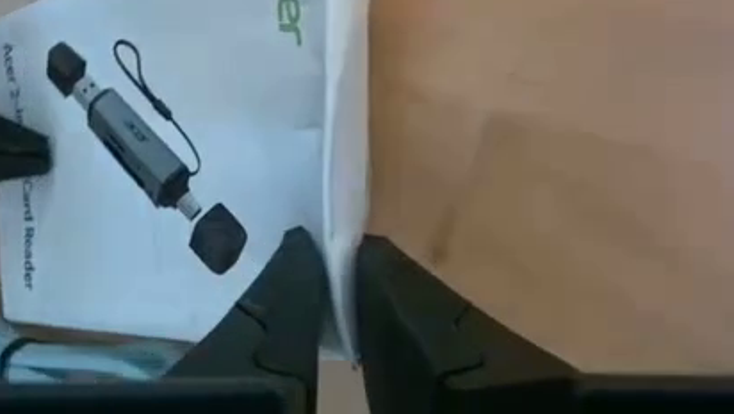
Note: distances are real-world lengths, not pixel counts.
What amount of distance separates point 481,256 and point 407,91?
0.038 m

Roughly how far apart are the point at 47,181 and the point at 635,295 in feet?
0.503

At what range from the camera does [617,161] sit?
0.115 metres

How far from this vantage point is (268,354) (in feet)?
0.208

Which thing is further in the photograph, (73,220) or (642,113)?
(73,220)

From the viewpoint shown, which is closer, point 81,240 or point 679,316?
point 679,316

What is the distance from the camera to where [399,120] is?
129mm

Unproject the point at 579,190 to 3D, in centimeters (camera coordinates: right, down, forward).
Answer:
(4.0, -0.4, 11.8)

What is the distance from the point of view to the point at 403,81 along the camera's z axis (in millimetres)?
128

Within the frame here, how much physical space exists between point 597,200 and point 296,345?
0.244ft

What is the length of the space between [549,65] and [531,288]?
0.145ft

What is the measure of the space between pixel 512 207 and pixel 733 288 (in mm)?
39

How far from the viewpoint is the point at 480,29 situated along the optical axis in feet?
0.399

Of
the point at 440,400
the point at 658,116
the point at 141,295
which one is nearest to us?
the point at 440,400

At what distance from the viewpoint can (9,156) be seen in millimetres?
150

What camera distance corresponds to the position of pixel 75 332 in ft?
0.546

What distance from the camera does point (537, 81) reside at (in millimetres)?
119

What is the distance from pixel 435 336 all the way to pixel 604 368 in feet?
0.203

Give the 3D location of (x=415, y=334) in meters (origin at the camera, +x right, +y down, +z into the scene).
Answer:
(0.005, 0.015, 0.071)

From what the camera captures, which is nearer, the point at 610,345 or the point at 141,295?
the point at 610,345

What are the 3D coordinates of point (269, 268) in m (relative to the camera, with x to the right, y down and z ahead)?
(-0.015, 0.009, 0.089)

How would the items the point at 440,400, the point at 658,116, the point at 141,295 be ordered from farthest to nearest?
the point at 141,295
the point at 658,116
the point at 440,400

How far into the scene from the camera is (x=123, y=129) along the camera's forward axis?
0.477 feet
